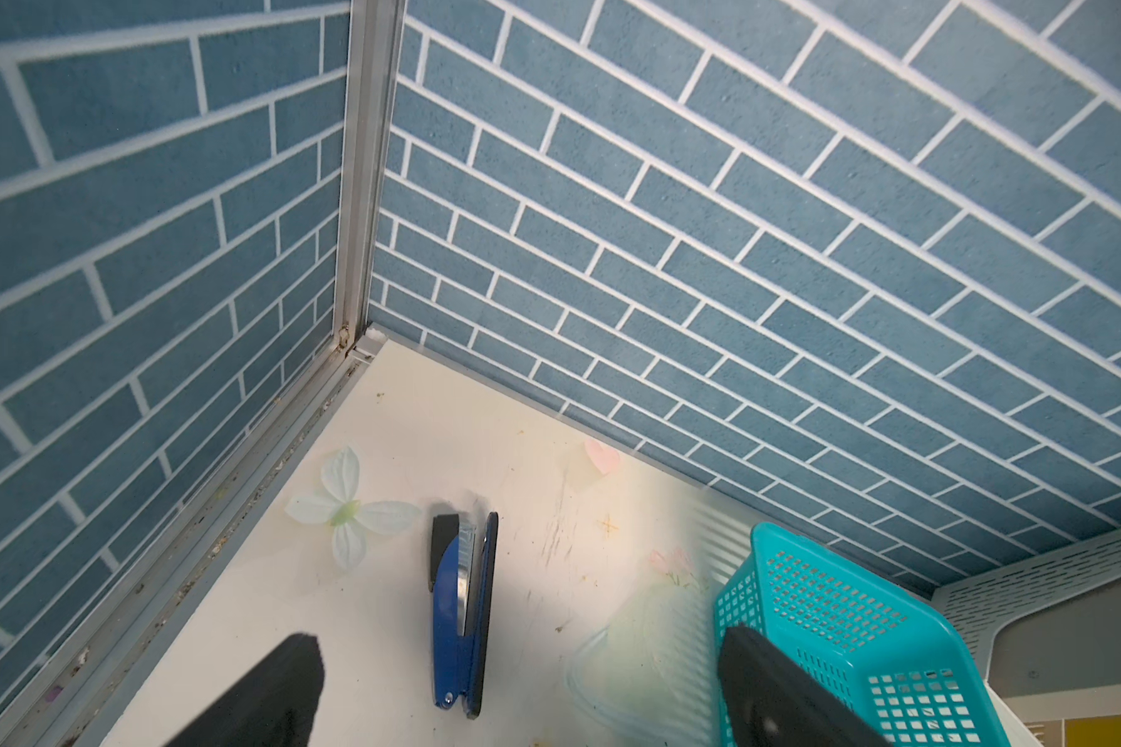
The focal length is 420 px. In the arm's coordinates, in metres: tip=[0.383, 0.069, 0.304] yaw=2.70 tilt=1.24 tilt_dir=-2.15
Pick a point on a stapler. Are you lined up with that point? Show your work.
Stapler: at (460, 570)
Where the gripper would land if lowered straight down: below the picture
Gap right in the picture ≈ 0.051 m
Gap up in the picture ≈ 0.123 m
Picture right, in the arm's axes = (cos(yaw), sin(yaw)) = (cos(2.70), sin(2.70)) = (-0.904, 0.427)
Picture up, in the arm's axes = (-sin(yaw), cos(yaw)) = (-0.427, -0.904)
Move = gap right × picture right + gap up × picture up = 0.051 × (-0.904, 0.427) + 0.123 × (-0.427, -0.904) = (-0.099, -0.089) m
Goal = tip + move = (0.383, 0.069) + (-0.099, -0.089) = (0.284, -0.020) m
Length of the move = √((-0.099)² + (-0.089)²) = 0.133 m
Lined up (within 0.02 m)? 0.133 ≥ 0.02, so no
